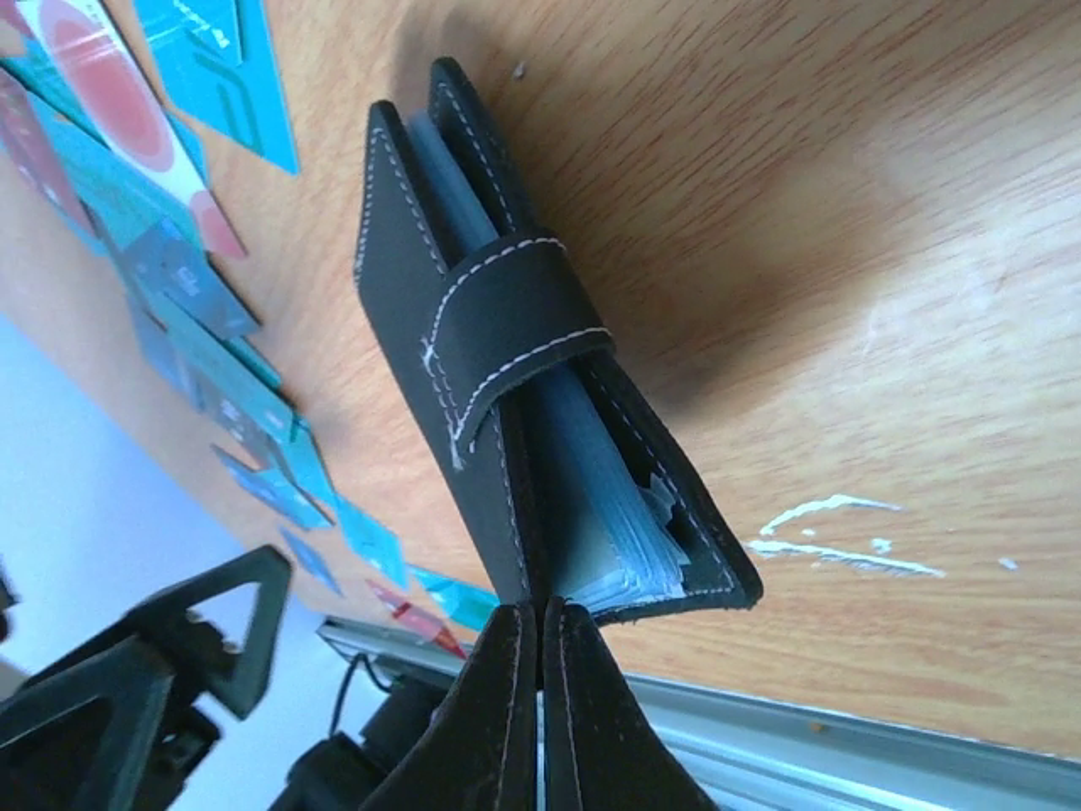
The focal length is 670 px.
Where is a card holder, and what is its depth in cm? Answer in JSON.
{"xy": [494, 337], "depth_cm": 10.0}
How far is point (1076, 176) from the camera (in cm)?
8.0
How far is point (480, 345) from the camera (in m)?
0.10
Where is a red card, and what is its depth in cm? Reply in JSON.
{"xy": [27, 144], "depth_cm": 28.3}
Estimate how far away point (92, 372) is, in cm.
58.1
